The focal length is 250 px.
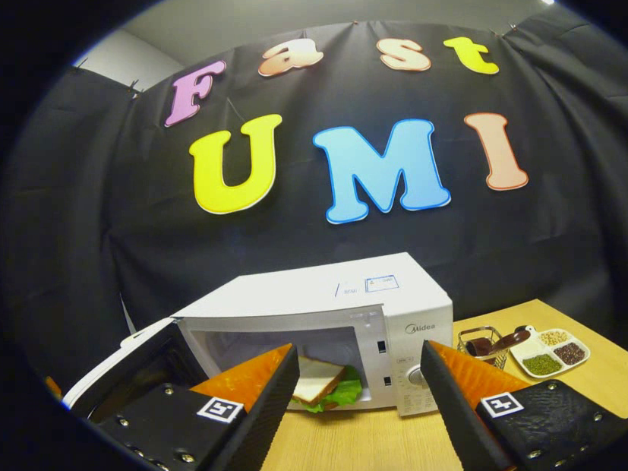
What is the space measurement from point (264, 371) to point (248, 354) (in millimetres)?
399

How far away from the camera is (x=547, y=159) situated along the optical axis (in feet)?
1.579

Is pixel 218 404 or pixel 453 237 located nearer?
pixel 218 404

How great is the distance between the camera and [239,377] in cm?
10.1

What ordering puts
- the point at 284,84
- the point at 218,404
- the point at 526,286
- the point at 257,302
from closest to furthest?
the point at 218,404 < the point at 257,302 < the point at 526,286 < the point at 284,84

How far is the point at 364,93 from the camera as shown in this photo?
2.039 feet

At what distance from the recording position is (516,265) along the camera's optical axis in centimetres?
51.9

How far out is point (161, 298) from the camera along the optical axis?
0.751 metres

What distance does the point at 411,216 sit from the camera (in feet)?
1.960

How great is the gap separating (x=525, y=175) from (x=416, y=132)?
377 millimetres

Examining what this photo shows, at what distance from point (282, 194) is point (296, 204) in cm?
5.4

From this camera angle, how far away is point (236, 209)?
673 millimetres

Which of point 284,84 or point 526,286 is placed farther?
point 284,84

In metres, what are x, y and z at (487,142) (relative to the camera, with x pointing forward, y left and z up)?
(0.546, -0.504, 0.332)

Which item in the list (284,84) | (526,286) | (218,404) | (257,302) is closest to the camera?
(218,404)

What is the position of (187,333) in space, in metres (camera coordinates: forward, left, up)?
(0.319, 0.207, -0.166)

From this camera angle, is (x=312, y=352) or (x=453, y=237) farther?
(x=453, y=237)

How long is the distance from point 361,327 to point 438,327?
0.308 feet

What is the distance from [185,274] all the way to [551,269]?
1176 mm

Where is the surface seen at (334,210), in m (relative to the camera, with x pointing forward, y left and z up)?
(0.632, -0.052, 0.075)

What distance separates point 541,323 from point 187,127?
1283 mm

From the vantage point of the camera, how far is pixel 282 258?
2.151 feet

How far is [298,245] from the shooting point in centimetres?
64.8
